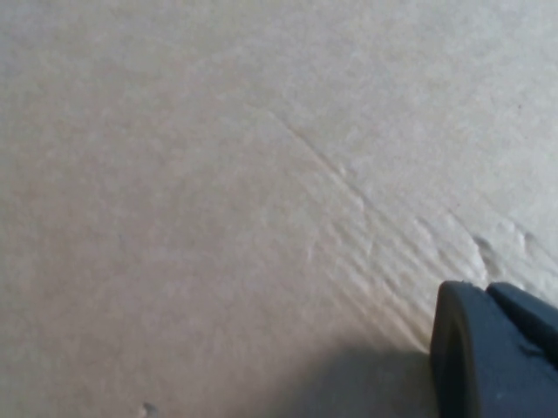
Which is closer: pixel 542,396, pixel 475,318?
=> It looks like pixel 542,396 is nearer.
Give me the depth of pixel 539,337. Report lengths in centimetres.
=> It's about 9.1 centimetres away.
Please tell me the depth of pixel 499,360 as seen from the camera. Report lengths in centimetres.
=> 8.3 centimetres or so.
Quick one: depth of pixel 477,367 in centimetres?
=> Pixel 477,367 sits about 8.1 centimetres away.
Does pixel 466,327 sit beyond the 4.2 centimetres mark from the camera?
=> Yep.
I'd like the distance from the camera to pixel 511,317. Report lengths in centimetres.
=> Pixel 511,317 sits about 9.9 centimetres away.
